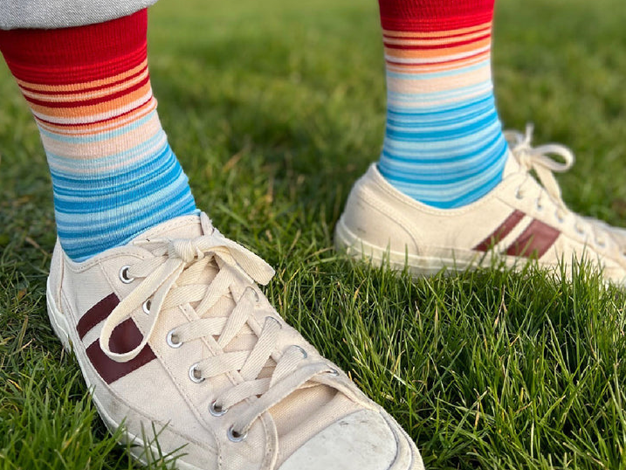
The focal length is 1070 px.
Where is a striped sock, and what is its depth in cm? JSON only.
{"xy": [98, 131], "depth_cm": 62.1}
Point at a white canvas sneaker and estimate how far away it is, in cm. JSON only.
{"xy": [236, 397], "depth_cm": 58.1}
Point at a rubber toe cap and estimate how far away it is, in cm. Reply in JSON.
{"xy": [340, 456], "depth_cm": 55.3}
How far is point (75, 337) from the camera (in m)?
0.642
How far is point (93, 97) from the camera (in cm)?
61.3
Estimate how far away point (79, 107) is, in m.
0.612
